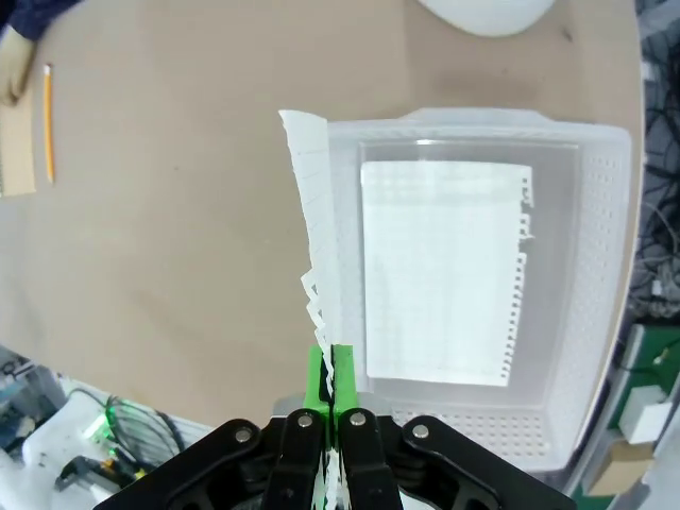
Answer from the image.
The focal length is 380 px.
The spot at pixel (363, 304) — depth, in centimeters?
35.4
The spot at pixel (406, 18) further away than the spot at pixel (61, 37)? True or false?
False
How much distance separates the camera from the spot at pixel (306, 351), in centimeters?
39.2
Please give distance of the spot at pixel (317, 113) from the spot at pixel (306, 351). Report lengths in centimeters.
23.3
